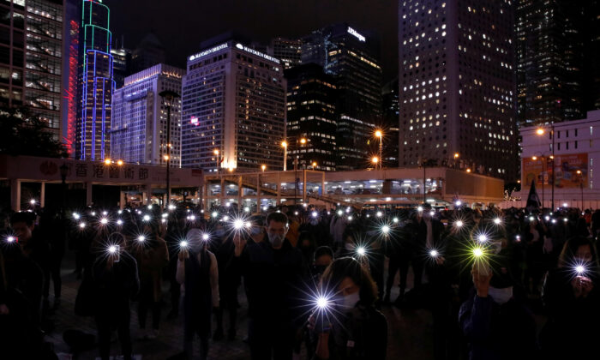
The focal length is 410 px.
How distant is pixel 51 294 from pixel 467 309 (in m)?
9.64

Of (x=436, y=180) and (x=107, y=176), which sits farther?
(x=436, y=180)

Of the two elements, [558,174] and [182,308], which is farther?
[558,174]

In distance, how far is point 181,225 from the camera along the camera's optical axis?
10195 mm

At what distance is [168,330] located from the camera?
23.1 feet

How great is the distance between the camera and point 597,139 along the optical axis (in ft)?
236

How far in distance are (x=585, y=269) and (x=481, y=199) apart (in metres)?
70.7

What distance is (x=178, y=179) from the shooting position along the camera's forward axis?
41.5 meters

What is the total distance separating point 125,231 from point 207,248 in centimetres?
163

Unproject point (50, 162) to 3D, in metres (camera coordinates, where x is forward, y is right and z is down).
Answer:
(32.34, -19.77, -1.39)

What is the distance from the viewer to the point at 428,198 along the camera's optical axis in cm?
5556

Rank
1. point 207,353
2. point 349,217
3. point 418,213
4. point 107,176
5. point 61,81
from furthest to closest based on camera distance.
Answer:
point 61,81 → point 107,176 → point 349,217 → point 418,213 → point 207,353

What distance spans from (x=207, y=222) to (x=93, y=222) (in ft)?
10.6

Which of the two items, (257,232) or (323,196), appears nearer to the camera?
(257,232)

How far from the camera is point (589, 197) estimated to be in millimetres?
65625

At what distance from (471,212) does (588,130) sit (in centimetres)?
7691

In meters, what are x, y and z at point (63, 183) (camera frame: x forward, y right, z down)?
(22.67, -13.09, 0.17)

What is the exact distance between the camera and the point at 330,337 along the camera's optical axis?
3021 millimetres

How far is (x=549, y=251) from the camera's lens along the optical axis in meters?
11.2

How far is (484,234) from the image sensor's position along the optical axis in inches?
249

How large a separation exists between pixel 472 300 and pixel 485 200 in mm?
74643

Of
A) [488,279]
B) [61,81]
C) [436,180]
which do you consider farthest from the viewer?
[61,81]

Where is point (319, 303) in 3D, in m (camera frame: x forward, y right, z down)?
(3.04, 0.14, 0.92)
